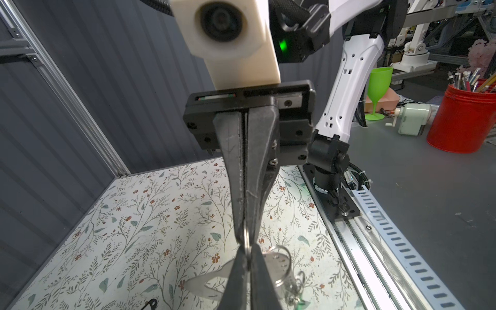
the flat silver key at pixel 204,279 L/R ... left
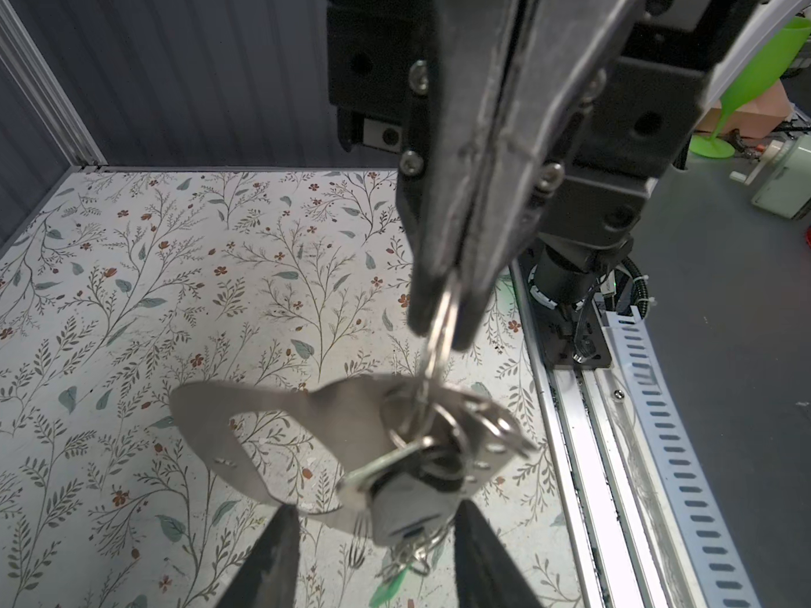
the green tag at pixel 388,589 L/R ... right
